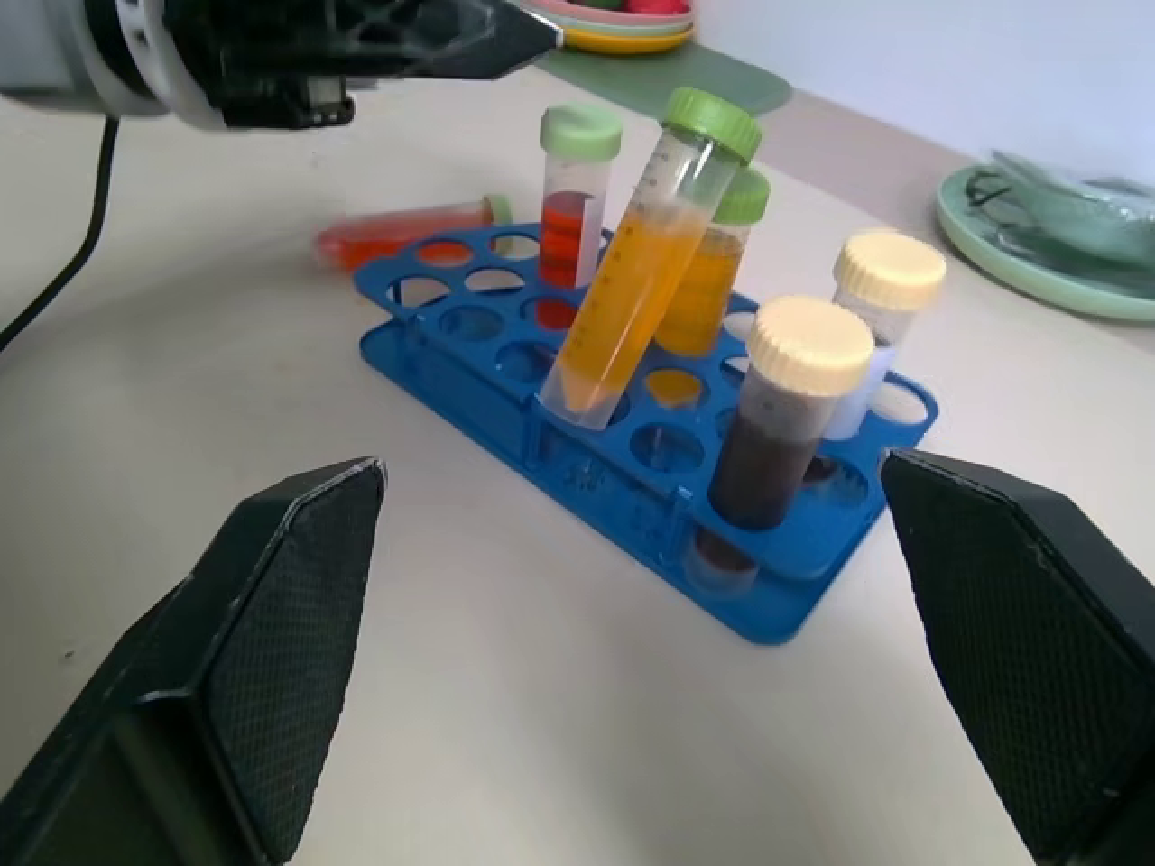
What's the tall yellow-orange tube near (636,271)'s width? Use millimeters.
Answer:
27 millimeters
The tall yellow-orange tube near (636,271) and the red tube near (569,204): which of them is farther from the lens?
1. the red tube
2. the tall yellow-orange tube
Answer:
1.
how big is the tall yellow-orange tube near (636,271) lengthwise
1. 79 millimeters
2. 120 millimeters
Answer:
2.
